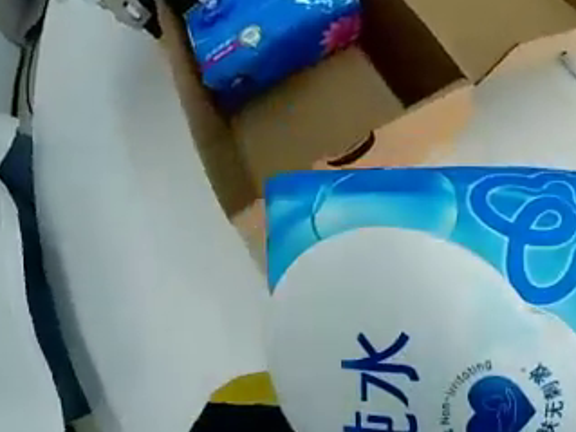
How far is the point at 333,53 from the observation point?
310 millimetres

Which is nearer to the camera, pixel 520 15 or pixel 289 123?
pixel 520 15

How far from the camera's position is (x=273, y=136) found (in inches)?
12.16

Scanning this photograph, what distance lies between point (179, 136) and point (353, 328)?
0.31 meters

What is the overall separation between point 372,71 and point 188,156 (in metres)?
0.18

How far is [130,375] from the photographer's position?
315mm

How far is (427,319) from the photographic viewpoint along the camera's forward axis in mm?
63

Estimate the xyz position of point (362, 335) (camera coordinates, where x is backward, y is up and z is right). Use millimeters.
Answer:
(-68, -22, 13)

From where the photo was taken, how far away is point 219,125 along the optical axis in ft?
0.95

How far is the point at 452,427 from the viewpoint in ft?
0.20

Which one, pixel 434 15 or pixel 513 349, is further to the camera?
pixel 434 15

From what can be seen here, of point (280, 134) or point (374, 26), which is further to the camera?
point (280, 134)

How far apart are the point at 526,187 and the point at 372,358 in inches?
1.73

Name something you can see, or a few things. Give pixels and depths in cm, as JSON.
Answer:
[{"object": "blue-and-white wet wipes pack", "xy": [445, 371], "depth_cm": 6.2}, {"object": "shoe box", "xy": [381, 9], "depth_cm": 23.9}, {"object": "tissue pack", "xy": [273, 18], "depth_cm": 26.7}]

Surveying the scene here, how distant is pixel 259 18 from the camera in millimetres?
270

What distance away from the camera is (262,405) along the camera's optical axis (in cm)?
8.6

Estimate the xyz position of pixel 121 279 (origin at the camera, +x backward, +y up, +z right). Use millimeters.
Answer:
(-335, -57, -162)
